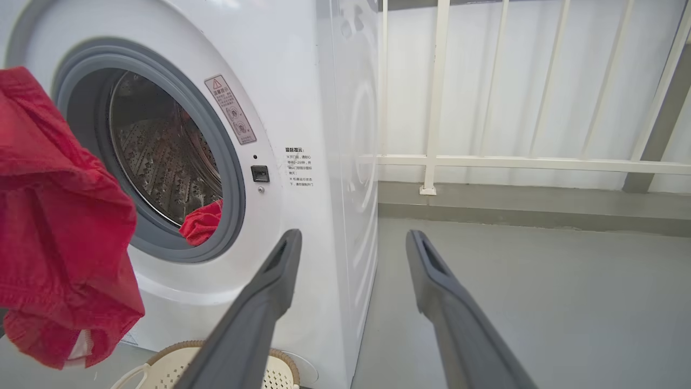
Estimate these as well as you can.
Depth check: is the spot at pixel (x=563, y=140) in front of the spot at pixel (x=343, y=53) from the camera's point of view? Answer yes or no.
no
At what distance from the camera does the white railing at pixel (x=486, y=162) appear? No need to be exact.
about 0.99 meters
what is distance of the spot at pixel (x=623, y=147) to the camera
No need to be exact.
about 0.93 meters
please estimate depth for the spot at pixel (x=486, y=65)
No need to be exact.
about 0.91 meters
